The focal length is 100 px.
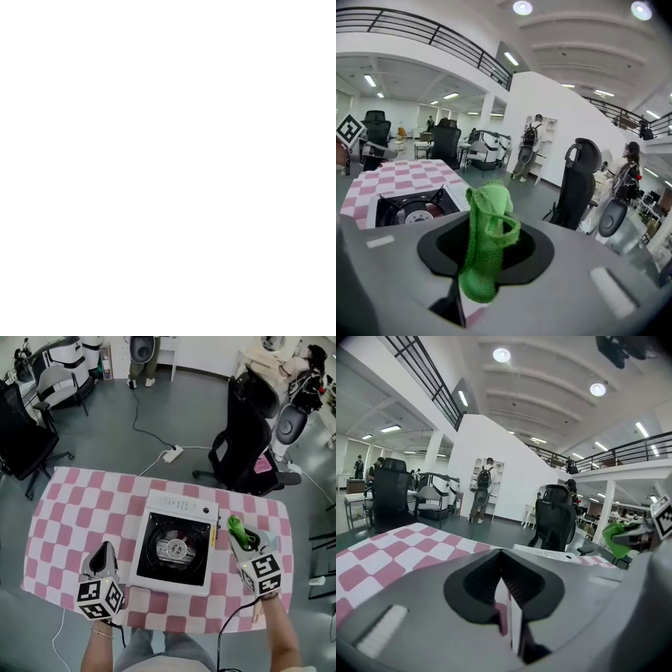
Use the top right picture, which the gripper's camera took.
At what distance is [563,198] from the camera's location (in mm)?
741

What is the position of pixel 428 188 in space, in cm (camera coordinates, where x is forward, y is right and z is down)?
(37.1, -34.3, 10.0)

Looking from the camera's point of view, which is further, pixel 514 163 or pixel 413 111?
pixel 413 111

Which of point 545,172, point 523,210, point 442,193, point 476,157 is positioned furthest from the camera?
point 545,172

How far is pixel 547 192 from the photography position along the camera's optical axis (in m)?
2.51

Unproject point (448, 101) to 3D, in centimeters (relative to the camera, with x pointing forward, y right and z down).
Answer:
(395.8, -274.2, -347.0)

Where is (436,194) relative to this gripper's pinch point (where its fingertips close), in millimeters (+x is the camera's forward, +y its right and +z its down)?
(138, -175, 31)

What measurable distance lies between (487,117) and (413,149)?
3.27 metres

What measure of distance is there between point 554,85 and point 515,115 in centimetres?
160.5

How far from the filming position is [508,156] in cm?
303.0

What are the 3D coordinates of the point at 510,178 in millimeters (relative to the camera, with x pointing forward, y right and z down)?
(2666, 170, 275)

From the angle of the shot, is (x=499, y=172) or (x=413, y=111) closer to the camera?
(x=499, y=172)

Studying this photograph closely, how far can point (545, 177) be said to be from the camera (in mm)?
2980

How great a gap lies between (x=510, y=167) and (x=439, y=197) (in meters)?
2.83

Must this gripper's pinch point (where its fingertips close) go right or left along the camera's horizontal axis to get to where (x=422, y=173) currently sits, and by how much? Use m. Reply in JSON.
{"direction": "left", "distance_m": 0.440}

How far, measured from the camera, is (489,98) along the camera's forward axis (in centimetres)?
272.4

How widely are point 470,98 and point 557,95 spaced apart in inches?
142.52

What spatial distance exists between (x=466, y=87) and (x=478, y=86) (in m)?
1.00

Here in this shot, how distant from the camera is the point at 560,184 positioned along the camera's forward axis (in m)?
2.82

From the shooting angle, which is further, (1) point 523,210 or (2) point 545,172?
(2) point 545,172

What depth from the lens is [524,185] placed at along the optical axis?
8.204 ft

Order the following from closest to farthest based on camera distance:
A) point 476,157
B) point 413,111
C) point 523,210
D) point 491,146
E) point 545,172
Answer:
point 523,210, point 476,157, point 491,146, point 545,172, point 413,111

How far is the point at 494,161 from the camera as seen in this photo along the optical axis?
9.610ft

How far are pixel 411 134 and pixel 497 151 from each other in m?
5.54

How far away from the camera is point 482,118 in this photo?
9.638ft

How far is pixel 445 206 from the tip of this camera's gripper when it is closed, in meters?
0.20

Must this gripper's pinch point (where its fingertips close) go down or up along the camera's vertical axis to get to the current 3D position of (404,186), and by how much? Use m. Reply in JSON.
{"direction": "down", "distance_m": 0.041}
